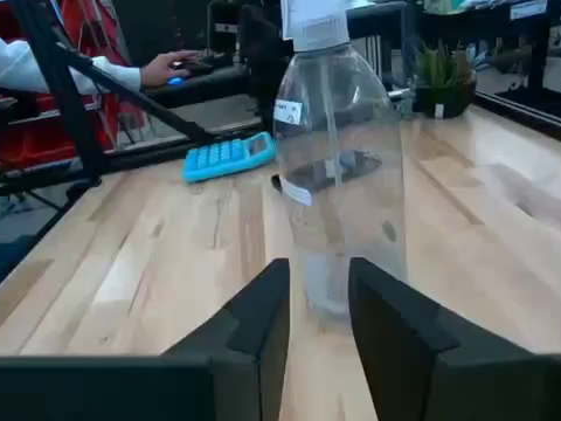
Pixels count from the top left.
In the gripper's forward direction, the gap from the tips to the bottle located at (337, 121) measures 13 centimeters.
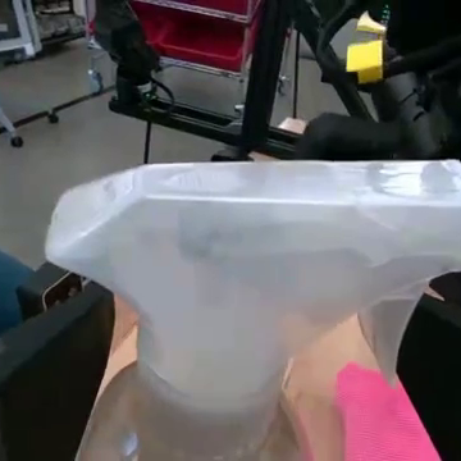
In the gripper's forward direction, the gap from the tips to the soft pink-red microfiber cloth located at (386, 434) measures 14 centimeters.
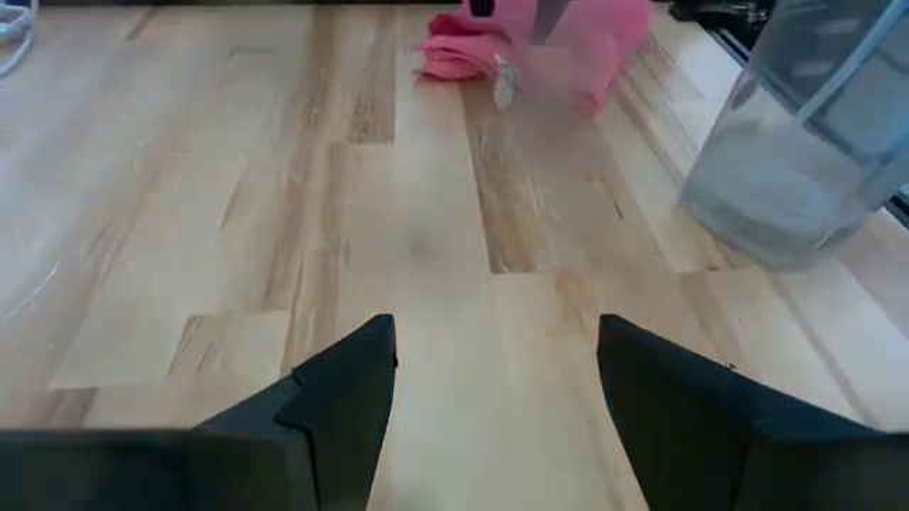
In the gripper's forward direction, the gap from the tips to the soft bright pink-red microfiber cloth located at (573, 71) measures 25 centimeters.
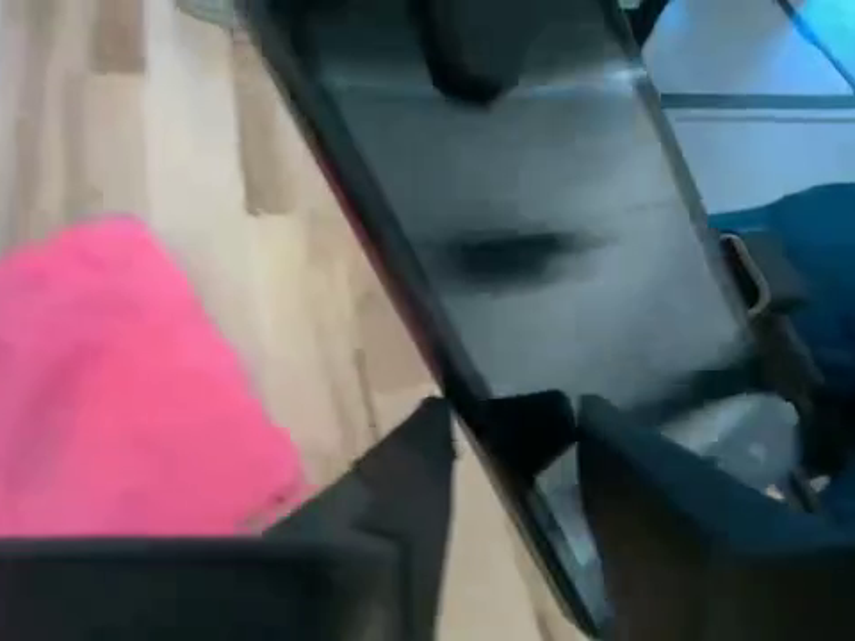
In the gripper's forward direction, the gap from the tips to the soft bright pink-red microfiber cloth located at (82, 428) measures 9 centimeters.
